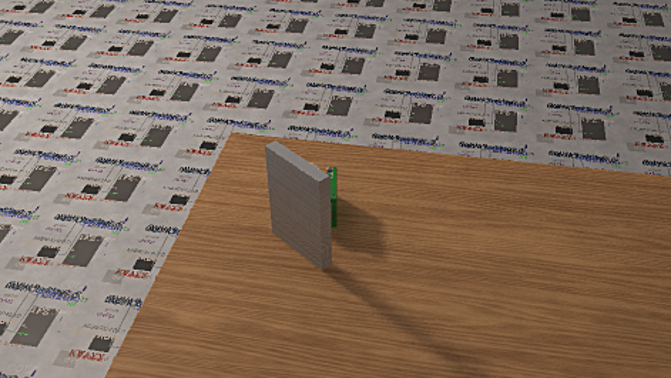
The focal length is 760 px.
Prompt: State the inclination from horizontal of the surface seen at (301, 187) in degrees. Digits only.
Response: 90

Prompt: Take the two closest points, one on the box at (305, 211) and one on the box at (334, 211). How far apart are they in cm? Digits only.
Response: 4.9

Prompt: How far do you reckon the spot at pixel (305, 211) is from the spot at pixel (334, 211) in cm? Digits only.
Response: 10.1

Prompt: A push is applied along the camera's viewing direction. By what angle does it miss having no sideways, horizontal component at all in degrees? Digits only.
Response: 52

